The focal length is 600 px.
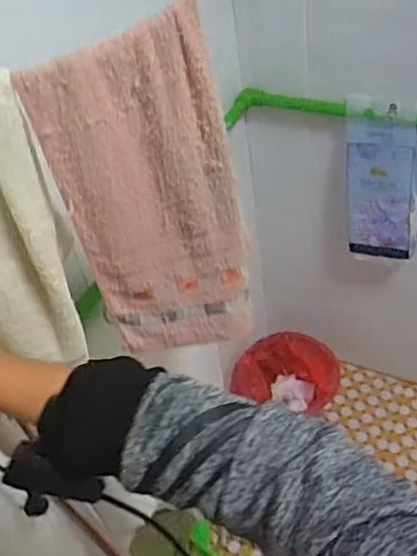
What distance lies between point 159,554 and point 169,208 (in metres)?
0.666

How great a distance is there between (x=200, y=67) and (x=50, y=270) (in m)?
0.239

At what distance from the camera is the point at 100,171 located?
531 mm

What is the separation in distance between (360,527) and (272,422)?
3.55 inches

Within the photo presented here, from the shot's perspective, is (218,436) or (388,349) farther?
(388,349)

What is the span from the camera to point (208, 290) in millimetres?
662

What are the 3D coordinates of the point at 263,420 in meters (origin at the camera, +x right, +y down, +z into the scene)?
(0.035, 0.091, 0.385)

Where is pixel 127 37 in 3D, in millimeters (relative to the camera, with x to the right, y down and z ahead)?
(-64, -190, 473)

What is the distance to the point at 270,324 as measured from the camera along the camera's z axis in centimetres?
182.9

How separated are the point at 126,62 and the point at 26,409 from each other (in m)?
0.277

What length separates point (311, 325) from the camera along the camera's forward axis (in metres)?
1.763

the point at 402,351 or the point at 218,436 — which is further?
the point at 402,351

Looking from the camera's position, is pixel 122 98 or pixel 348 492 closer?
pixel 348 492

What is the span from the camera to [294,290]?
5.664ft

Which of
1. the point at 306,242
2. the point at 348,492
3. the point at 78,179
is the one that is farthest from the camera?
the point at 306,242

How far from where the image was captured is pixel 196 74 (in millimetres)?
501

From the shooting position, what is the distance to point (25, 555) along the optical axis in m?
0.962

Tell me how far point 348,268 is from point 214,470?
1.275 meters

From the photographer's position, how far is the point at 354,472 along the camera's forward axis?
346 mm

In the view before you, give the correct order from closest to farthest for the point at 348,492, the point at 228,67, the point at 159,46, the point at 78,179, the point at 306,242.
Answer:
the point at 348,492 < the point at 159,46 < the point at 78,179 < the point at 228,67 < the point at 306,242

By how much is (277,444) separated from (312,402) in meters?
1.233

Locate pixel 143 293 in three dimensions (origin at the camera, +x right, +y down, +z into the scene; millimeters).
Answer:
(-69, 16, 652)

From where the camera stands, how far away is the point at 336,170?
1338 mm
